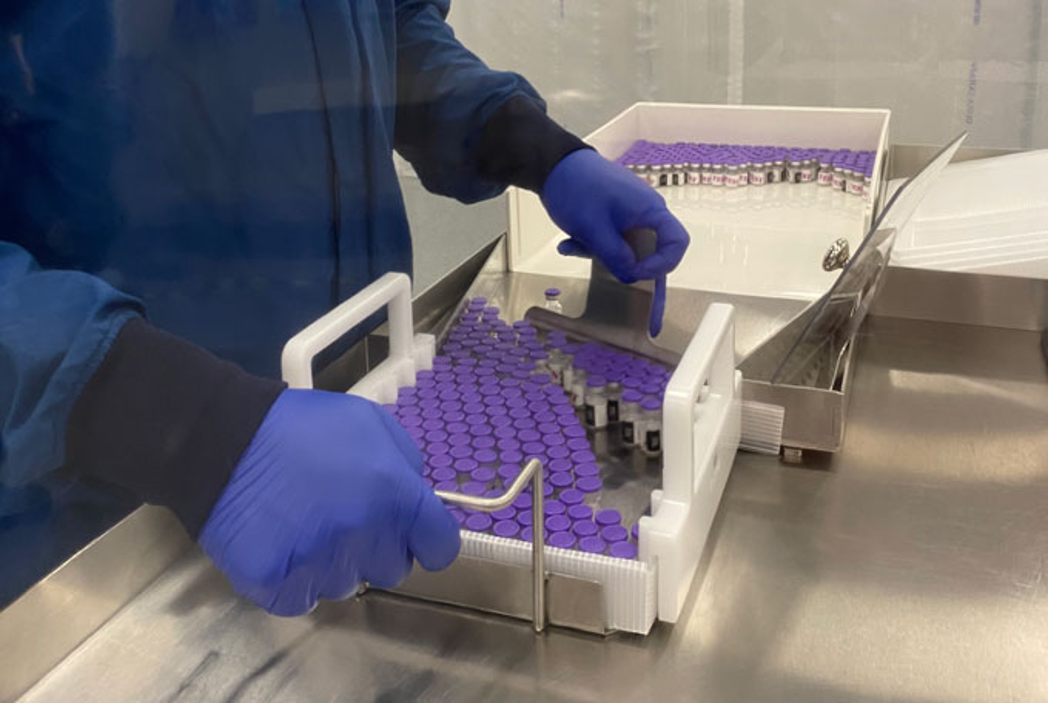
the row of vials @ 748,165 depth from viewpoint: 136.0 centimetres
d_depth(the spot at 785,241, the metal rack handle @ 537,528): 44.4 centimetres
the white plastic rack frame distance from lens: 80.5 centimetres
